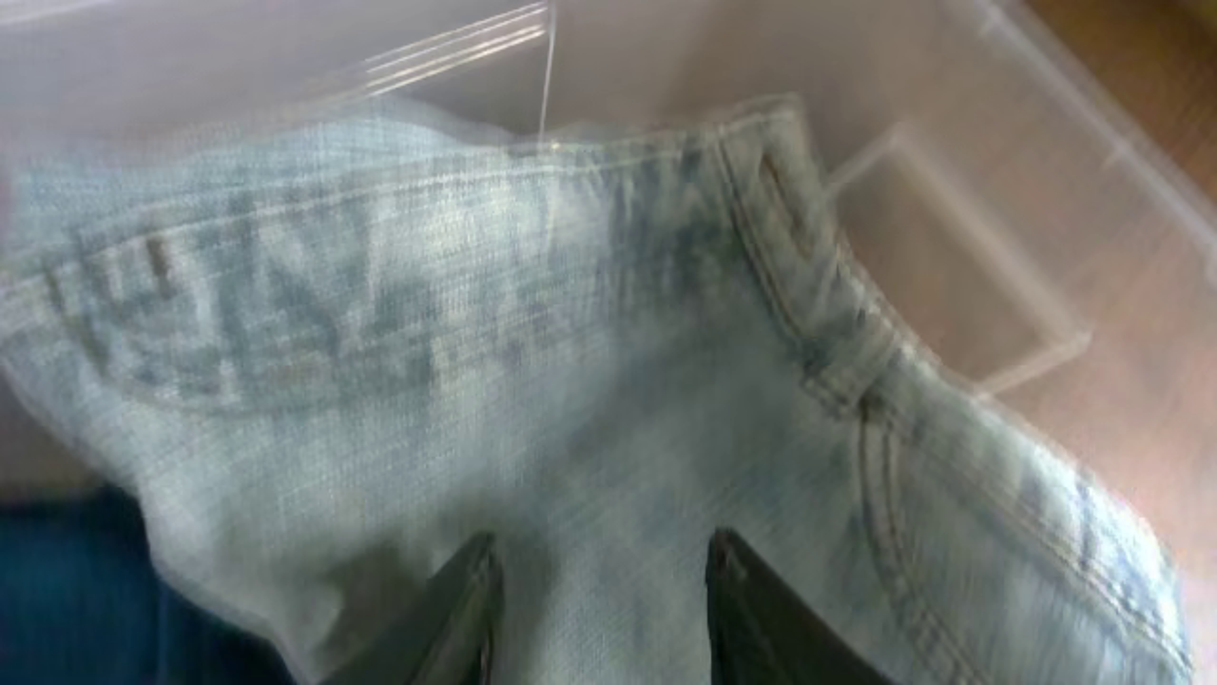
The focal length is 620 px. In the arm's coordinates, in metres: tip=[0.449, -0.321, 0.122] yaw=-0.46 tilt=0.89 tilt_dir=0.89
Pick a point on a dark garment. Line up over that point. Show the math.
Dark garment: pixel (73, 552)
Where the gripper would land: (509, 586)
Gap right in the image ≈ -0.100 m
Gap up in the image ≈ 0.004 m
Image right, in the arm's axes = (cos(yaw), sin(yaw)) = (cos(-0.46), sin(-0.46)) = (0.896, -0.444)
Image up, in the arm's axes = (-sin(yaw), cos(yaw)) = (0.444, 0.896)
Move = gap right * image right + gap up * image up = -0.100 * (0.896, -0.444) + 0.004 * (0.444, 0.896) = (-0.088, 0.048) m
Target = tip + move = (0.449, -0.321) + (-0.088, 0.048) = (0.361, -0.273) m
Distance to move = sqrt((-0.088)^2 + 0.048^2) = 0.100 m
Lined up before the move (within 0.02 m)? 0.100 >= 0.02, so no
